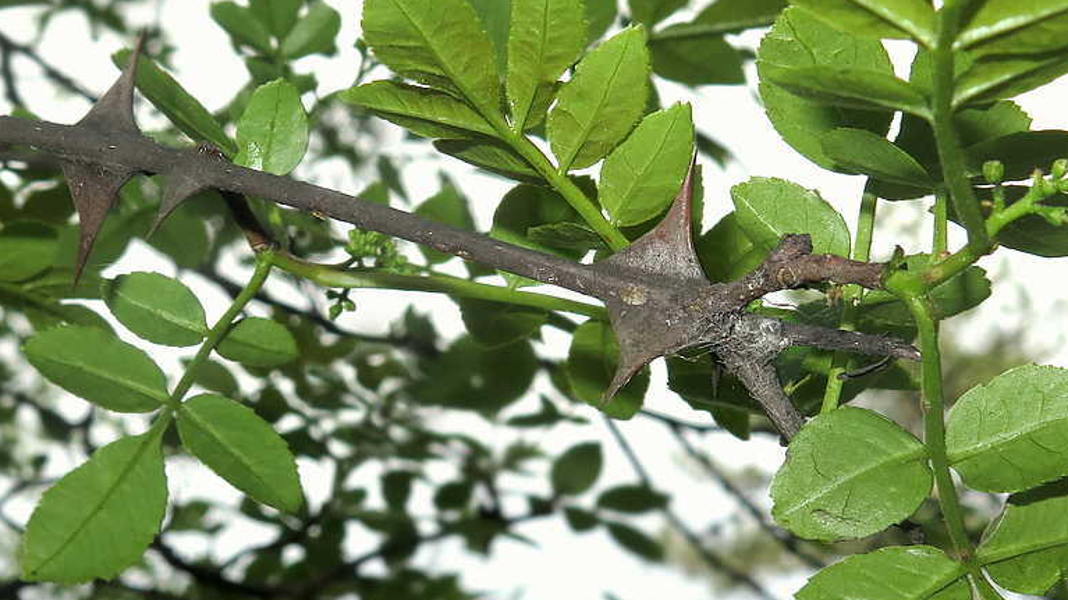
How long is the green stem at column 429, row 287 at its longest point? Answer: 4.9 cm
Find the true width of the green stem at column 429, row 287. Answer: 0.2 cm
